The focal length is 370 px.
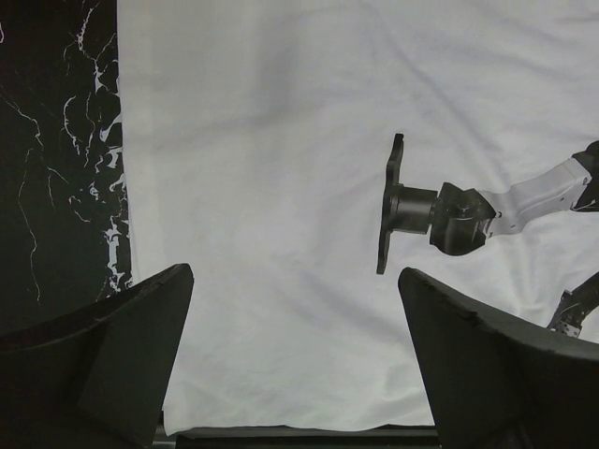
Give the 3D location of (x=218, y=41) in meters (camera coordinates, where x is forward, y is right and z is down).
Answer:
(0.245, -0.056, -0.126)

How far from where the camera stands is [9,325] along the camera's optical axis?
12.08 inches

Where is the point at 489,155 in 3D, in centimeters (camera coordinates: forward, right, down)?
(28.8, 15.0, -5.7)

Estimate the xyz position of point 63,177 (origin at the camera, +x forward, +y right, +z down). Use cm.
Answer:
(26.8, -17.6, -3.8)

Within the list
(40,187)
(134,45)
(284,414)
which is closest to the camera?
(134,45)

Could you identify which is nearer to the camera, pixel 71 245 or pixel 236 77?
pixel 236 77

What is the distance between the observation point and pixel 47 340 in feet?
0.228

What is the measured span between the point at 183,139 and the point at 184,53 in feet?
0.189

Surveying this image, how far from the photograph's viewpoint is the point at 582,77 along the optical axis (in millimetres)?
274

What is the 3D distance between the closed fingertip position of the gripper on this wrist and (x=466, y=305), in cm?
6.8

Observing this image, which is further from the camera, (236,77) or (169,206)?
(169,206)

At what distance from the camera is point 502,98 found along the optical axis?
27.4 centimetres

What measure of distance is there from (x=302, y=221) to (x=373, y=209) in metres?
0.058

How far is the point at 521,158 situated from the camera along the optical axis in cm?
29.2

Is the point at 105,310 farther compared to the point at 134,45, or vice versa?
the point at 134,45

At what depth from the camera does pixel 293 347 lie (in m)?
0.338

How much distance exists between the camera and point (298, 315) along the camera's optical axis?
0.325 metres

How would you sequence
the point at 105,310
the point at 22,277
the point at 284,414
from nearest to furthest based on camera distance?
the point at 105,310 → the point at 22,277 → the point at 284,414

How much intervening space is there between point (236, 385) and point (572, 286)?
0.332 meters

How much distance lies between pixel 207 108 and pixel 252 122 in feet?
0.108

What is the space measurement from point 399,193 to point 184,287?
204 mm

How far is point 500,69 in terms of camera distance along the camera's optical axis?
267 mm

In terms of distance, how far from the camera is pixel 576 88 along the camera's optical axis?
0.276 m

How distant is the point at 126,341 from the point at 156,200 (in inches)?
7.93

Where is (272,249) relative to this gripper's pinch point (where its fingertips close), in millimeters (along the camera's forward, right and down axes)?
(151, -21, -2)

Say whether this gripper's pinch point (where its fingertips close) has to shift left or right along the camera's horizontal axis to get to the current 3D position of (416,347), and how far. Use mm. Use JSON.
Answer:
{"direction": "right", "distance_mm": 44}

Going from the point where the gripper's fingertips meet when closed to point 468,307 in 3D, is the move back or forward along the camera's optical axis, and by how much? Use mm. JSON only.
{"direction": "back", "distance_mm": 49}
